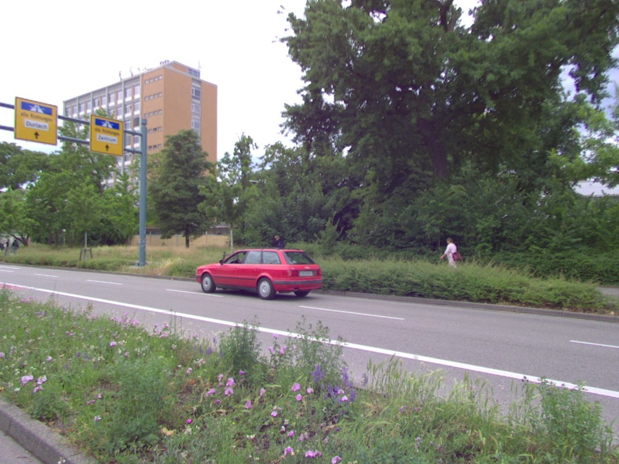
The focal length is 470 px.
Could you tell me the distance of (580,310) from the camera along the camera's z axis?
10682 millimetres

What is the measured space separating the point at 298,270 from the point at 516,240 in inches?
397

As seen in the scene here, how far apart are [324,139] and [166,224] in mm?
20937

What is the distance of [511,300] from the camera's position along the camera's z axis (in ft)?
38.7

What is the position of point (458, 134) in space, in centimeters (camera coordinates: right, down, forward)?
(840, -539, 2668)

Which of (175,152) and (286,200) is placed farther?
(175,152)

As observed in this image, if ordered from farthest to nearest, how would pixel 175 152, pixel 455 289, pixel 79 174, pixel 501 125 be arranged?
pixel 79 174, pixel 175 152, pixel 501 125, pixel 455 289

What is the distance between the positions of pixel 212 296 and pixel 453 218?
11216 millimetres

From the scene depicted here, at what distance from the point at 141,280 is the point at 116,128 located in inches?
301

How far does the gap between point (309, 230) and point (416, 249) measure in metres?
11.6

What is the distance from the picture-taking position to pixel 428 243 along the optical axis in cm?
2034

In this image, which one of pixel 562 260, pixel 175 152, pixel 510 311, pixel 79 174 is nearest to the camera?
pixel 510 311

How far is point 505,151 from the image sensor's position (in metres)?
27.3

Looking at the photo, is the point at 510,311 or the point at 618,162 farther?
the point at 510,311

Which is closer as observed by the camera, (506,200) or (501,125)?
(506,200)

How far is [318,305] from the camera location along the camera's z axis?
12076 mm

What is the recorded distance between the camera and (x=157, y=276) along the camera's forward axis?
21.5m

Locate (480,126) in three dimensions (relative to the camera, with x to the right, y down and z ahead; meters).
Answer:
(9.46, -5.70, 26.13)

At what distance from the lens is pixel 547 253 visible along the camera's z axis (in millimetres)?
16910

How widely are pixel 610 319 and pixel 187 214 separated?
34.9 m

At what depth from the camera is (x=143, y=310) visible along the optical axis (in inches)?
403

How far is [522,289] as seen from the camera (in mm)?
11586

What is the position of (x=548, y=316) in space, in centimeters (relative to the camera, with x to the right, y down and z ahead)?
(527, 182, 1046)
